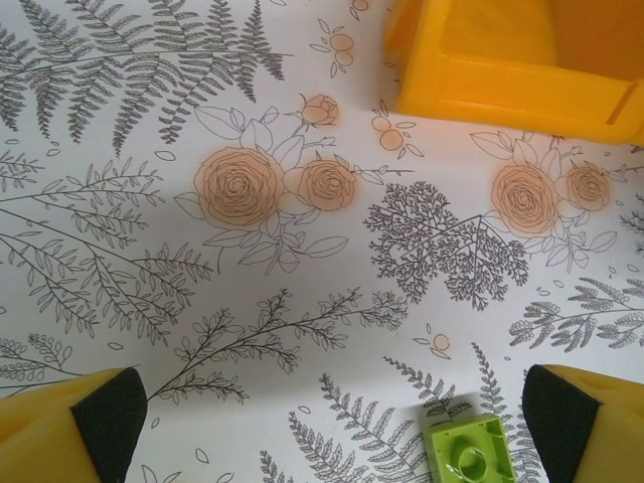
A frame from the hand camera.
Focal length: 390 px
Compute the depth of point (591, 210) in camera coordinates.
About 0.212 m.
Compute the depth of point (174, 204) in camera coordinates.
About 0.173 m.
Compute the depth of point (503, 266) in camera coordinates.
About 0.194 m.
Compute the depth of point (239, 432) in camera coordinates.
About 0.155 m.
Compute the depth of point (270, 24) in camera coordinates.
About 0.205 m.
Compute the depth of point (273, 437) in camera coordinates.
About 0.157 m.
